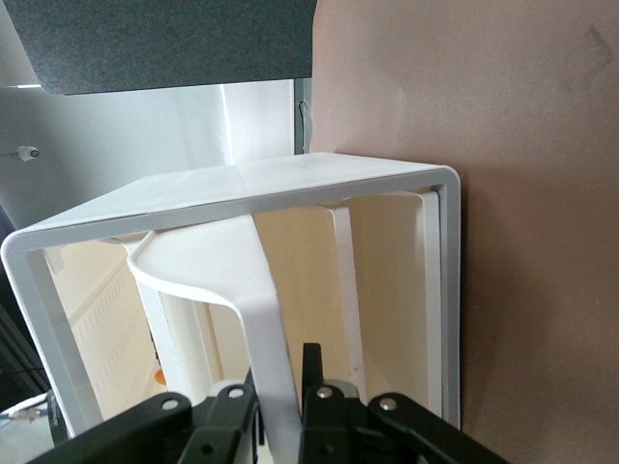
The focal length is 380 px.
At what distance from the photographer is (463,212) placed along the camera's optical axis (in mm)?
276

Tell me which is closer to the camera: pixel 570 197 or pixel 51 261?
pixel 570 197

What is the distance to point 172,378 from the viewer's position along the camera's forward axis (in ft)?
0.860

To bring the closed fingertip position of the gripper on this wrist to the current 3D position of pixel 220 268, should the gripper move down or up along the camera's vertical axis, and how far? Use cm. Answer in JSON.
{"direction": "up", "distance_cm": 4.9}

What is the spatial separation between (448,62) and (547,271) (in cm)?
16.0

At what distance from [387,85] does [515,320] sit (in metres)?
0.248

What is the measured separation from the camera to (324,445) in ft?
0.293

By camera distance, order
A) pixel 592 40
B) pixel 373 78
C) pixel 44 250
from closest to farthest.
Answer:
pixel 592 40, pixel 44 250, pixel 373 78

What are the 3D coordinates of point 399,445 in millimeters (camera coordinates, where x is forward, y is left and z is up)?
(100, -23, -56)

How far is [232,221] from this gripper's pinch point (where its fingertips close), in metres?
0.102

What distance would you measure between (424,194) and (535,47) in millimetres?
107

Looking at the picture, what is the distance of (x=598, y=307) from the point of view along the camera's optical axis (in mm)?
179

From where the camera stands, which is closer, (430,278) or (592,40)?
(592,40)

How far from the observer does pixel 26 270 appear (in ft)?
0.725

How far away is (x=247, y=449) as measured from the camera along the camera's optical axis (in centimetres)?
10.7

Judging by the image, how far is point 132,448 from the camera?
9.6cm

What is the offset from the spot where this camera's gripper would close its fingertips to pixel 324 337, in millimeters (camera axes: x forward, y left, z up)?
(147, -20, -22)

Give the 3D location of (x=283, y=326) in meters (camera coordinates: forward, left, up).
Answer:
(0.128, 0.010, -0.031)

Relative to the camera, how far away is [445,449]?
0.305ft

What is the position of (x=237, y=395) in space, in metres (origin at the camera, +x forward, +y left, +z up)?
(0.119, 0.024, -0.051)

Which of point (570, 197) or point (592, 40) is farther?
point (570, 197)

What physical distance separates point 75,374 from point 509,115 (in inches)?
12.53

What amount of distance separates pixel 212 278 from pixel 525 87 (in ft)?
0.631

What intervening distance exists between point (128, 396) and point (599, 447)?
319 mm

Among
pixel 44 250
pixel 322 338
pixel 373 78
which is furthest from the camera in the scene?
pixel 373 78

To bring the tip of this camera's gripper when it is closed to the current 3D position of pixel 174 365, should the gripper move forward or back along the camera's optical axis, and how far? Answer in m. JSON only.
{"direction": "forward", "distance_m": 0.094}

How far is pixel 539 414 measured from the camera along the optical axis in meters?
0.228
